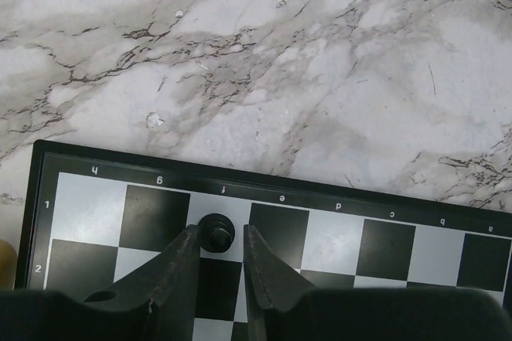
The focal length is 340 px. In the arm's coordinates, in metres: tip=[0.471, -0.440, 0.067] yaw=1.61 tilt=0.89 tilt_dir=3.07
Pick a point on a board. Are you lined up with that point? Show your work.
Board: pixel (114, 201)
Where the gripper would land if lowered vertically: (217, 228)
Offset right in the image ~ -0.051 m
Offset up in the image ~ 0.013 m
Image right, in the arm's axes = (cos(yaw), sin(yaw)) = (cos(1.61), sin(1.61)) = (-0.039, 0.999)
Image up, in the arm's axes = (-sin(yaw), cos(yaw)) = (-0.999, -0.039)
Move = offset right * image right + offset up * image up = -0.051 * (-0.039, 0.999) + 0.013 * (-0.999, -0.039) = (-0.011, -0.051) m
New position = tip + move = (0.471, -0.440) + (-0.011, -0.051) = (0.460, -0.491) m
Distance to move = sqrt((-0.011)**2 + (-0.051)**2) = 0.052 m
Lined up (within 0.02 m)? 0.052 >= 0.02, so no
